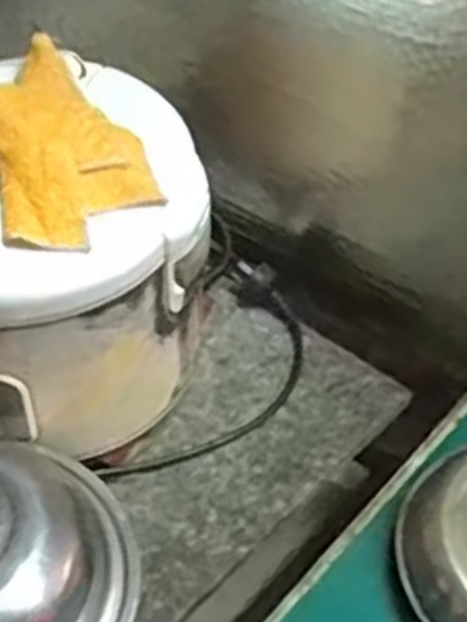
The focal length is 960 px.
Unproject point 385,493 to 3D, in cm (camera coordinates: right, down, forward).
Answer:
(11.7, 14.3, 76.3)

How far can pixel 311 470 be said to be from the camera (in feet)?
2.60

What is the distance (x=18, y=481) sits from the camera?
0.62m

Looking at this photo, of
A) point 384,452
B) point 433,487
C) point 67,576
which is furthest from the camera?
point 384,452

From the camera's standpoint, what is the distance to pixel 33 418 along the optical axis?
2.293ft

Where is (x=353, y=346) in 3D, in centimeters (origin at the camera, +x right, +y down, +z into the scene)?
(11.2, 3.6, 94.6)

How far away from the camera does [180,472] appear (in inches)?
30.74

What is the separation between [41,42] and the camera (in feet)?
2.34

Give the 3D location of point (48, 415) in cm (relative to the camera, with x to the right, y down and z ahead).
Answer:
(-13.8, 7.8, 70.3)

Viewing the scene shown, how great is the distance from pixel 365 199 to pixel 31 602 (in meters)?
0.51

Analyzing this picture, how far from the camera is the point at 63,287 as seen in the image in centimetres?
61.8

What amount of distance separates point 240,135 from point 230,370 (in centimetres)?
23.2

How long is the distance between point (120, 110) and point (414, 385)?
40.1 centimetres

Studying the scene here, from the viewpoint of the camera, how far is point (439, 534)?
2.247 feet

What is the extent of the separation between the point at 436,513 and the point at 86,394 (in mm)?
263

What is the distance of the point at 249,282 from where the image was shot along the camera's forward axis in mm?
906

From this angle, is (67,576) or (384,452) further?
(384,452)

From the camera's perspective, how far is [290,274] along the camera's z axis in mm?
956

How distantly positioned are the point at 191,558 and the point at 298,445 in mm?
139

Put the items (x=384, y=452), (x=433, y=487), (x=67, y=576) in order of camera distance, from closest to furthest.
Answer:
(x=67, y=576) → (x=433, y=487) → (x=384, y=452)

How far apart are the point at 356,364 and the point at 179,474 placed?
198mm

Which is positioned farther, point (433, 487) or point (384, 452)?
point (384, 452)
